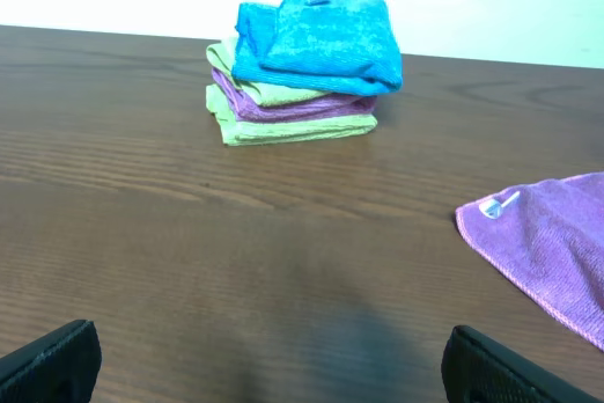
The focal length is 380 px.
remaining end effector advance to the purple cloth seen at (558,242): 17 centimetres.
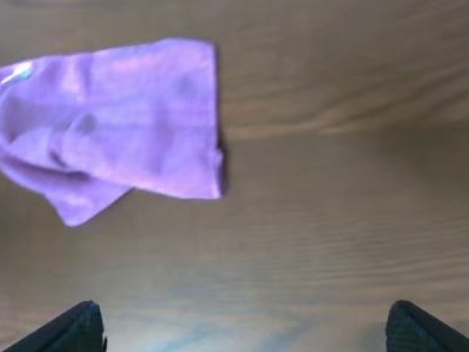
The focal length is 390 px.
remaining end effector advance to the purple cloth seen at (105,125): 31 centimetres.
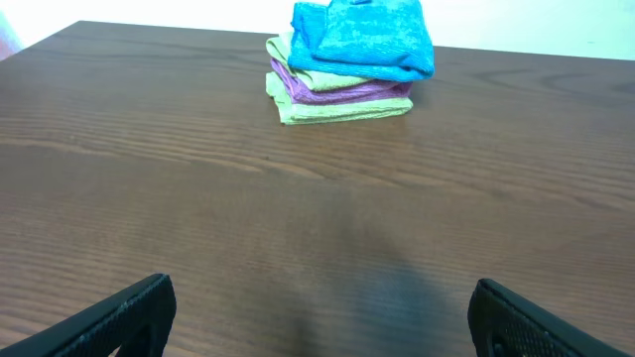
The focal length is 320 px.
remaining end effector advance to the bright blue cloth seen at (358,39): 29 centimetres.
